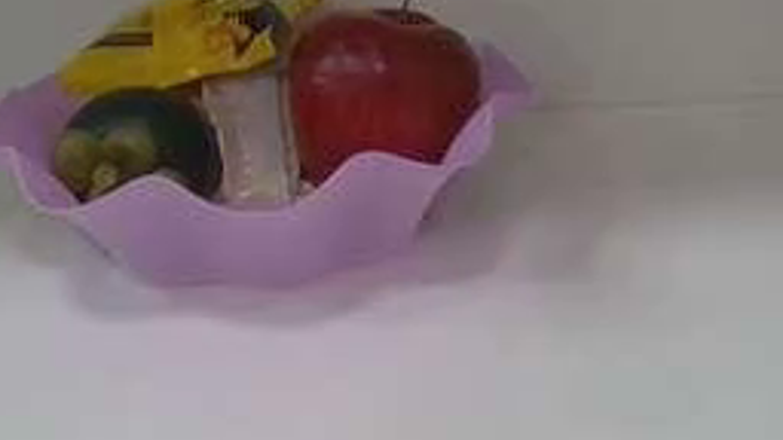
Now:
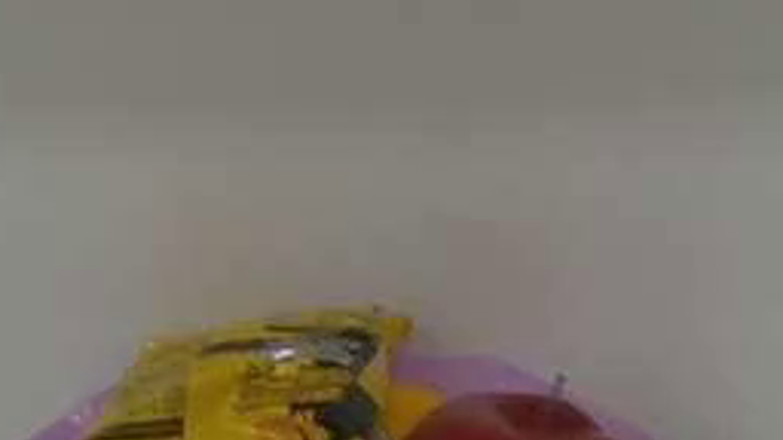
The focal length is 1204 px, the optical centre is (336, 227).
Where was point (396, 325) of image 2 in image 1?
out of view
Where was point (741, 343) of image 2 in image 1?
[578, 1]
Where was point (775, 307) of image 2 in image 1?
out of view
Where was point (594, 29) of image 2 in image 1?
out of view
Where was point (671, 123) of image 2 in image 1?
out of view
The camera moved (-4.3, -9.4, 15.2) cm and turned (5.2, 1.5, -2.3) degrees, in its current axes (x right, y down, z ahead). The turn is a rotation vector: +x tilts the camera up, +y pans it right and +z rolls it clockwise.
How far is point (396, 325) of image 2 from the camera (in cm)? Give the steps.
Match in image 1: out of view, so can't triangulate
Depth by eye: about 41.1 cm
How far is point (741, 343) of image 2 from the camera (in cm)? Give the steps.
Match in image 1: (578, 1)
Lens distortion: small
Corrected for the turn = (578, 1) rotated by (-5.2, -1.5, 2.3) degrees = (549, 122)
Parallax in y = 122 - 343 = -221 px
Pixels from centre = 122 - 227 = -105 px
Depth = (focal length * move down - pixels from centre * move ahead) / parallax = (1204 * (-9.4) - (-105) * 15.2) / (-221) = (-11317.6 - (-1596)) / (-221) = -9721.6 / (-221) = 44.0 cm
